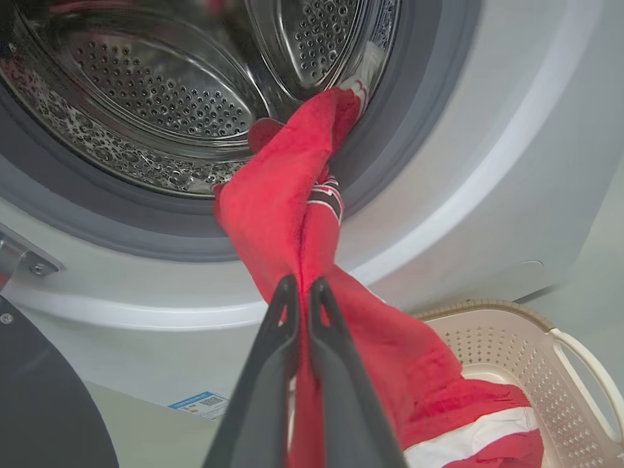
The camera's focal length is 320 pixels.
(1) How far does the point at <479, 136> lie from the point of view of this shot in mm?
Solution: 257 millimetres.
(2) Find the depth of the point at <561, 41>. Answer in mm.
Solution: 213 millimetres.
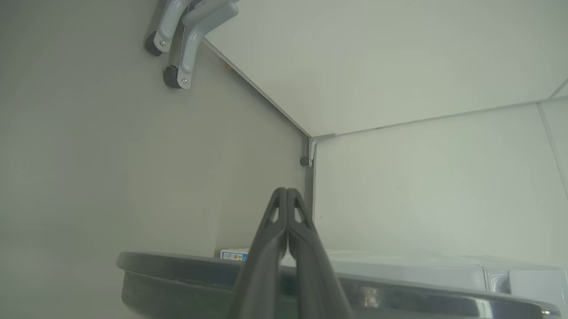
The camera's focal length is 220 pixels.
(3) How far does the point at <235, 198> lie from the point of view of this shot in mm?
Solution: 733 millimetres.
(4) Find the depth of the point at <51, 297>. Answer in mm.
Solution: 344 millimetres.
